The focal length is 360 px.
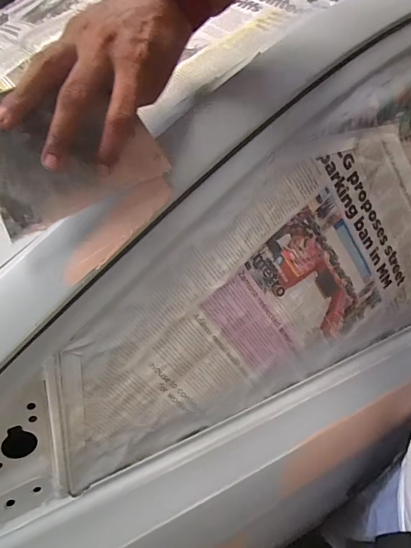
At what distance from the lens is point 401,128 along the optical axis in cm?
43.9

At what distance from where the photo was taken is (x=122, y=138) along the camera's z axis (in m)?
0.27

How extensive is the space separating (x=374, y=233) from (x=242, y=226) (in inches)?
7.20

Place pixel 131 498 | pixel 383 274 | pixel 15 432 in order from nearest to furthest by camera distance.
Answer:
pixel 15 432
pixel 131 498
pixel 383 274

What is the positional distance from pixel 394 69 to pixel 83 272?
410mm

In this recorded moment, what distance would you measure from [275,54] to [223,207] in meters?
0.17

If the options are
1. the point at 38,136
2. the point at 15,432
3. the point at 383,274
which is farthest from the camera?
the point at 383,274

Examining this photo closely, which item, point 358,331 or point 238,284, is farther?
point 358,331

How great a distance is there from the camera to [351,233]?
1.440ft

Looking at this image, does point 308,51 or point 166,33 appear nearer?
point 166,33

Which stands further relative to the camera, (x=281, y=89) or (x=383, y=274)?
(x=383, y=274)

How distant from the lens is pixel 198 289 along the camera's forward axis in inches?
14.67

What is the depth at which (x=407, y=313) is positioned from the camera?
0.53 metres

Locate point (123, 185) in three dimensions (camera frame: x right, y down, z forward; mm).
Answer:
(-71, -75, 309)

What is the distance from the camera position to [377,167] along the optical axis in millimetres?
434

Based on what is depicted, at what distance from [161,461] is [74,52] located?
1.329 feet

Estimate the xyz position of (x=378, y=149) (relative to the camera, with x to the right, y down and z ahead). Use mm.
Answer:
(199, -143, 432)

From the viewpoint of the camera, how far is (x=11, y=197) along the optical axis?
0.912 feet

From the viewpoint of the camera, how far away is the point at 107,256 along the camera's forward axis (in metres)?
0.32

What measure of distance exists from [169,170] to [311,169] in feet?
0.54

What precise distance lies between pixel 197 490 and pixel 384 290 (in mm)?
346

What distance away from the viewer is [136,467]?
1.310 feet

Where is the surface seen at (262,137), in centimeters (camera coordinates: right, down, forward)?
(5.5, -13.4, 36.3)
